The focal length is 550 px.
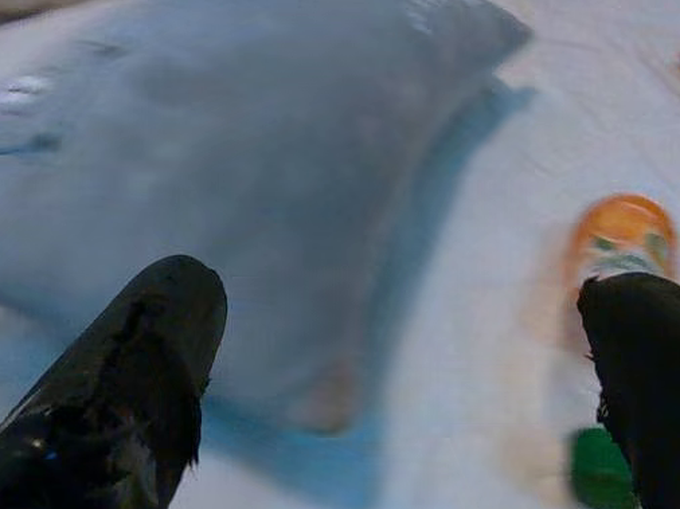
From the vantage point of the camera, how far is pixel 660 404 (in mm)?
77

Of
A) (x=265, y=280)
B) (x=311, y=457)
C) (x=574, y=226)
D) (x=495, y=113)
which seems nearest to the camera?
(x=265, y=280)

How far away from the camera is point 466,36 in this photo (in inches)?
15.33

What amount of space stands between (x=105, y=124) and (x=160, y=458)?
0.674 feet

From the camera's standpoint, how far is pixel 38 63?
0.922 feet

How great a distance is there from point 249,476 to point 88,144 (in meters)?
0.172

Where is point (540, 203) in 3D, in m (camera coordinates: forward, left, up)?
(0.386, -0.146, 0.037)

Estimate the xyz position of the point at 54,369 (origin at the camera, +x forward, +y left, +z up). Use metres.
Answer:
(0.069, 0.036, -0.014)

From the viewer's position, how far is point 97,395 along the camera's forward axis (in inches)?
2.52

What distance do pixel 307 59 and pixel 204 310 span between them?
0.712 feet

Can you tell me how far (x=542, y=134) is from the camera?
0.453 m

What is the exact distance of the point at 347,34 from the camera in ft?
1.011

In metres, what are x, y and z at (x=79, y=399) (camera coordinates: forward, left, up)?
(0.063, 0.029, -0.016)

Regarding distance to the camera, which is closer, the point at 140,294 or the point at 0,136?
the point at 140,294

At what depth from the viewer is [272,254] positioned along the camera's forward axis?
8.83 inches

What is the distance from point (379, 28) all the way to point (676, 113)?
0.304 m

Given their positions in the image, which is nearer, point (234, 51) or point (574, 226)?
point (234, 51)

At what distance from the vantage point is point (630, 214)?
0.329 meters

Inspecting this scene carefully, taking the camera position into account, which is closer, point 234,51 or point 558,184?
point 234,51

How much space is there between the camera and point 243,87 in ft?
0.841

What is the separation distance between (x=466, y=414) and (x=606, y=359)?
0.194m

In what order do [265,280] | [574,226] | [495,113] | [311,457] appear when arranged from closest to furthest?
[265,280]
[311,457]
[574,226]
[495,113]

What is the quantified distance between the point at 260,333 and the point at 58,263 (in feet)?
0.305
